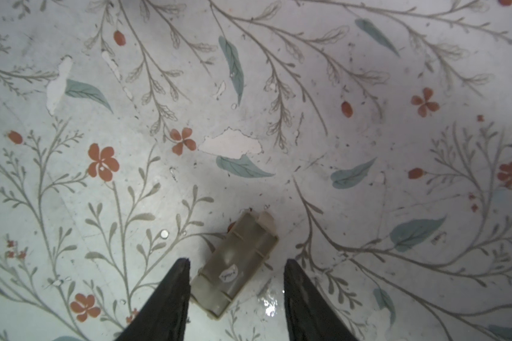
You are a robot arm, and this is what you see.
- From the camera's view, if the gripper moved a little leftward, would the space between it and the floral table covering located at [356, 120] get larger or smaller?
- Larger
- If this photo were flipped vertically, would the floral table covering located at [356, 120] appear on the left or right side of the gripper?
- Right
